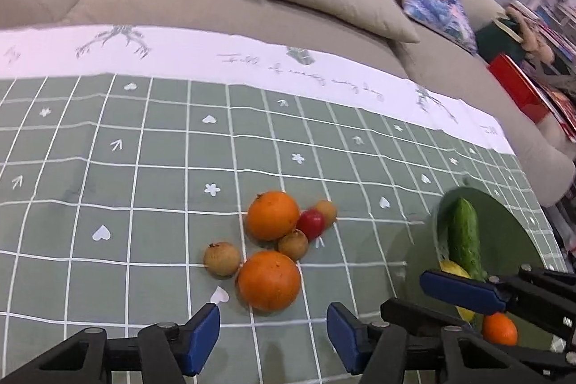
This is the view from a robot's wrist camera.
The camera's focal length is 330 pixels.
**The red fruit at (312, 223) width?**
0.025 m

**Checking: how far is the cucumber at (464, 239) from the green bowl at (506, 245)?**
0.091 m

**I'd like the distance from the camera to the cucumber at (464, 239).**
0.294 m or so.

**What depth does the camera see the red fruit at (312, 223) at?**
Depth: 0.287 m.

**How far off is the green bowl at (506, 245) from whoever took this picture?**
Maybe 0.324 m.

